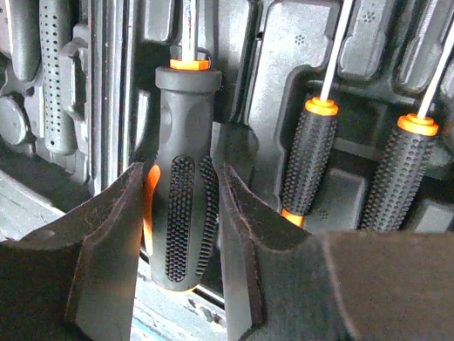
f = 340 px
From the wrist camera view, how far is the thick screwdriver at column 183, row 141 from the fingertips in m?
0.029 meters
